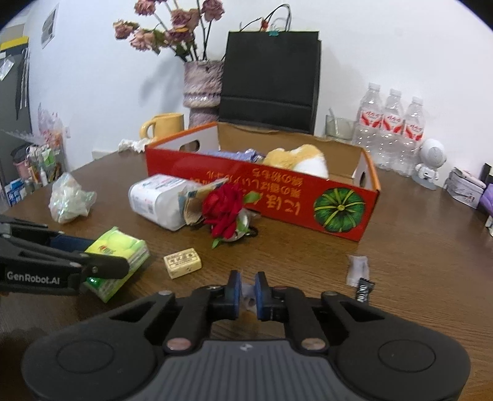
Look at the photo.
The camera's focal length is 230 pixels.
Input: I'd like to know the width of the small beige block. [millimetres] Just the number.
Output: 32
